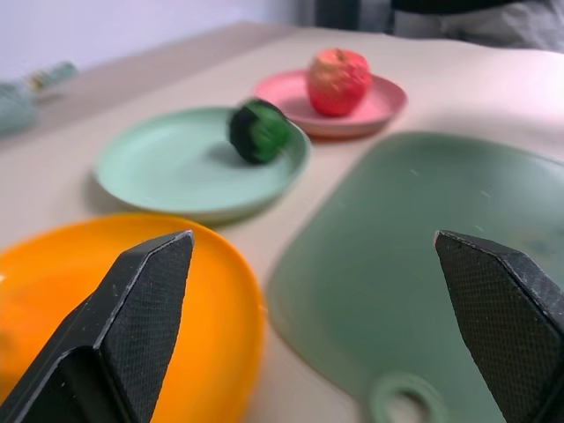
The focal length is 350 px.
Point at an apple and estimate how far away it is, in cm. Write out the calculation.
Position in the image: (337, 81)
Endpoints: (339, 48), (339, 116)
Apparent size = 116 - 48 = 68 px
Real size ~ 7.6 cm
Distance from the camera = focal length * real size / apparent size = 350 * 7.6 / 68 = 39.1 cm
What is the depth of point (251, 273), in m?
0.213
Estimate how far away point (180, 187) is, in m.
0.311
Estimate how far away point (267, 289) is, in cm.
22.1
